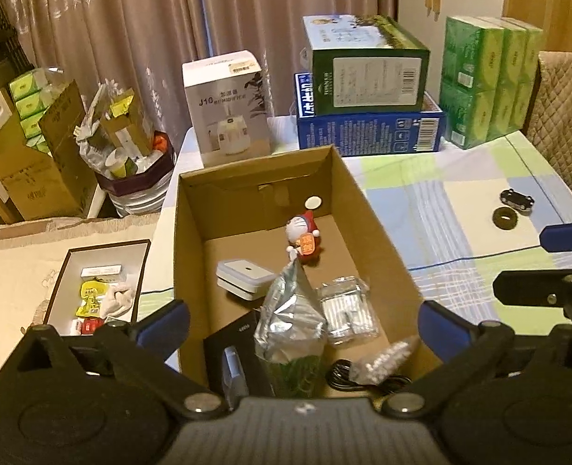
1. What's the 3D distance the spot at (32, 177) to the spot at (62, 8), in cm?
About 92.1 cm, straight-line.
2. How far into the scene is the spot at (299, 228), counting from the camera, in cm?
Looks like 47.0 cm.
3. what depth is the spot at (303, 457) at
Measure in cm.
The spot at (303, 457) sits about 4.8 cm away.
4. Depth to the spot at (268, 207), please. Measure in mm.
Approximately 502 mm.
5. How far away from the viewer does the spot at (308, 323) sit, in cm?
33.5 cm, roughly.
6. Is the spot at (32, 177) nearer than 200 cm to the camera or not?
yes
